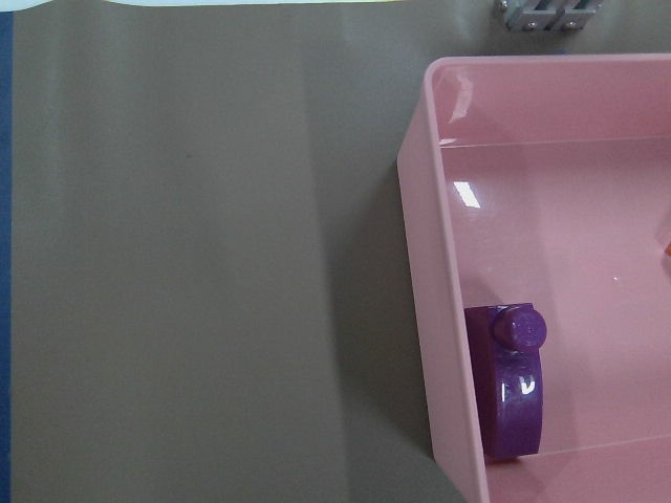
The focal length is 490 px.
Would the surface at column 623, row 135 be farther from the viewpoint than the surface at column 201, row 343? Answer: yes
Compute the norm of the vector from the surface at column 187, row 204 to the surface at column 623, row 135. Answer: about 329mm
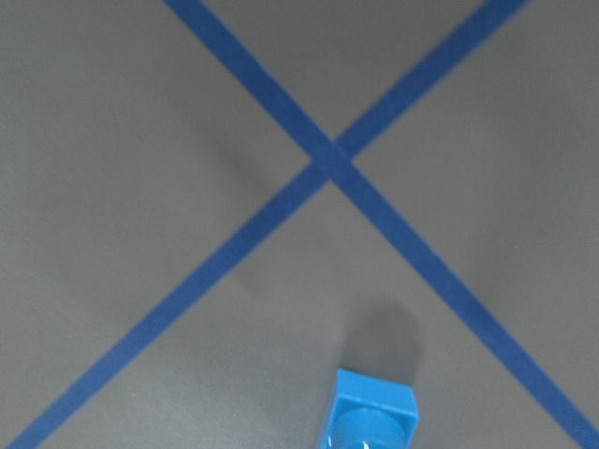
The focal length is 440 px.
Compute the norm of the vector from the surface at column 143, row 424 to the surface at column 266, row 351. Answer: about 71mm
